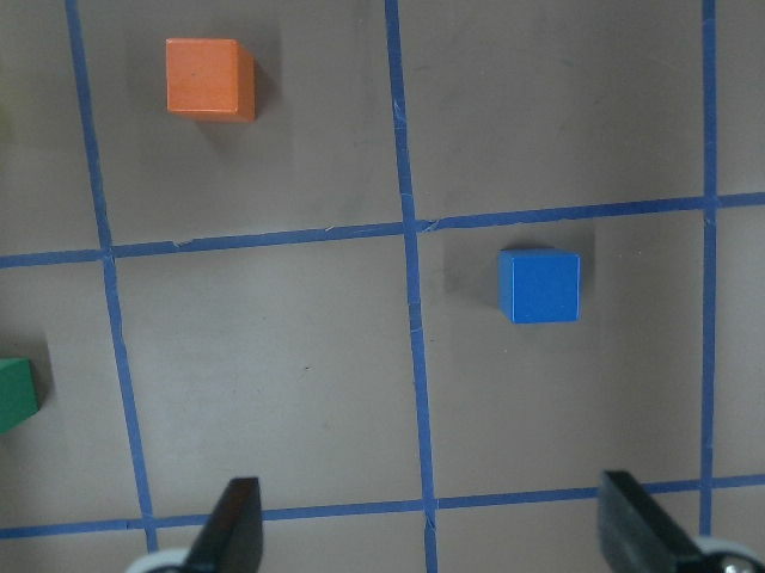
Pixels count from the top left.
Question: How far must I push the gripper forward so the fingertips line up with the green cube?
(A) 59.3 cm (B) 28.0 cm
Answer: (B)

Question: Looking at the image, is the green cube situated on the gripper's left or right?
(A) left (B) right
Answer: (A)

